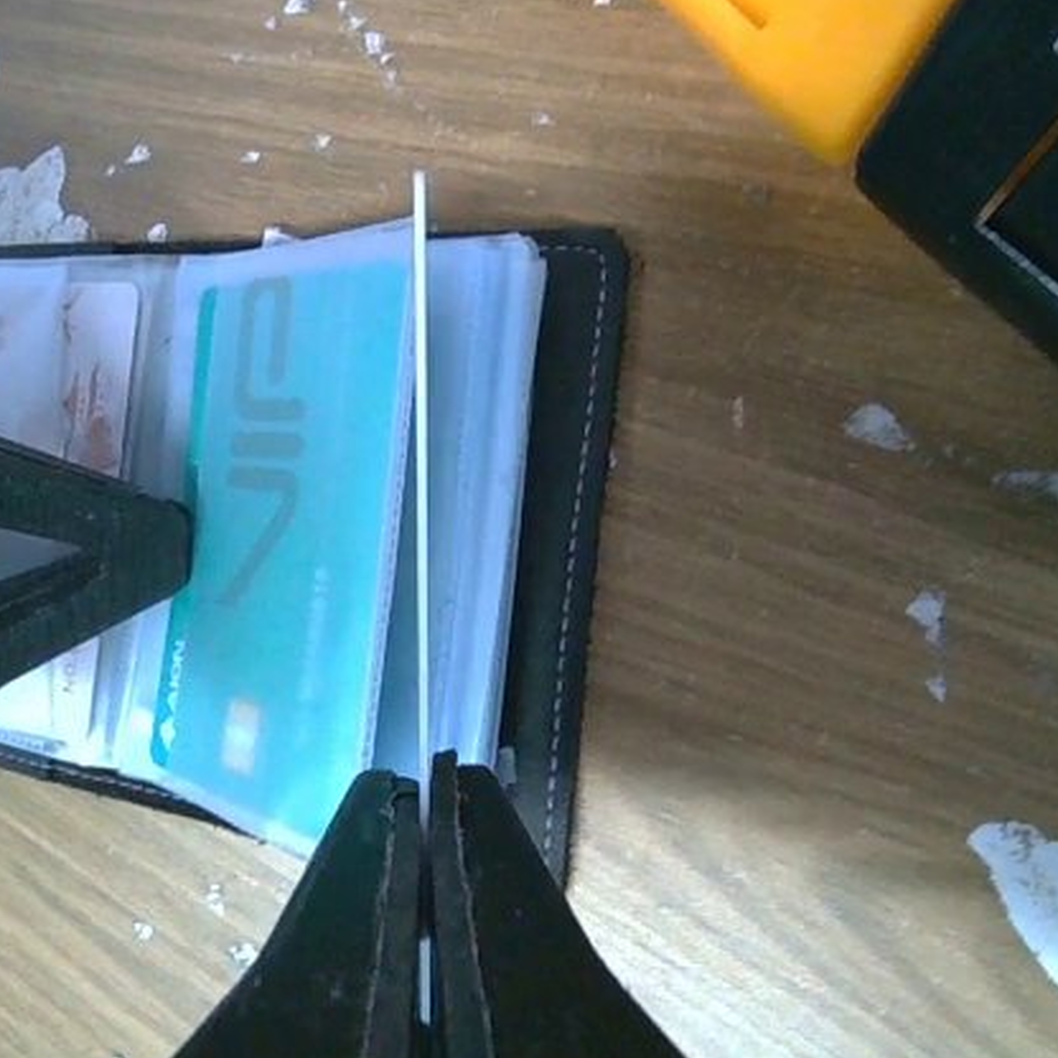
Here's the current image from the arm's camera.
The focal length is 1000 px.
Prompt: For the longest reach from an image edge to the teal credit card at column 301, row 400, should the arm enter from the right or left edge?
A. right
B. left
Response: A

Prompt: With x increasing rightward, is the step dx from the teal credit card at column 301, row 400 to the image centre positive?
A. yes
B. no
Response: A

